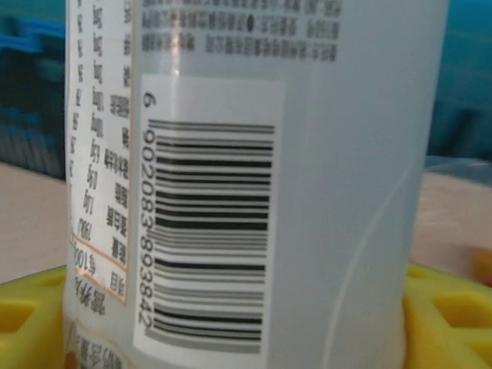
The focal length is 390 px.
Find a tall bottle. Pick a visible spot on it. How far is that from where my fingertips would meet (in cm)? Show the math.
Where the fingertips would meet: at (226, 279), depth ≈ 9.3 cm
Tall bottle: at (269, 92), depth ≈ 5.1 cm
Forward = object depth - fingertip depth = 5.1 - 9.3 = -4.2 cm
Right of the fingertips ≈ 0.5 cm
Down from the fingertips ≈ -4.0 cm
Straight-line distance = √(forward² + right² + down²) = √((-4.2)² + 0.5² + (-4.0)²) = 5.8 cm
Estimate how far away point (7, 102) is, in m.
0.601
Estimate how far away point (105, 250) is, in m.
0.061
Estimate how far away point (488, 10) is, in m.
0.343
